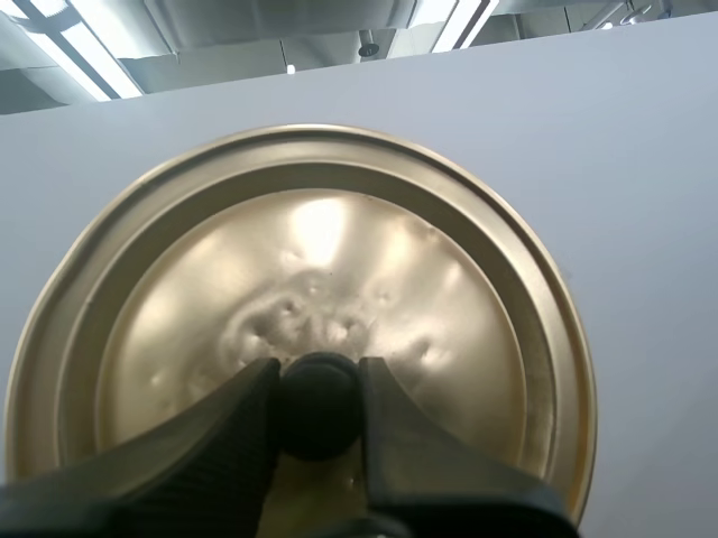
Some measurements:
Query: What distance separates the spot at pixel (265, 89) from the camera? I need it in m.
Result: approx. 0.423 m
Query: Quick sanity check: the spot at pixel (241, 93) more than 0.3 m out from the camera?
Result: yes
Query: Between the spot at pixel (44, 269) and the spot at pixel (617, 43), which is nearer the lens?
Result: the spot at pixel (44, 269)
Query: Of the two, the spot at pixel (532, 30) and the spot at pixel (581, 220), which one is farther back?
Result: the spot at pixel (532, 30)
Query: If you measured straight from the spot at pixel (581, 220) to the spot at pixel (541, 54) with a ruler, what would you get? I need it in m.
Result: approx. 0.187 m
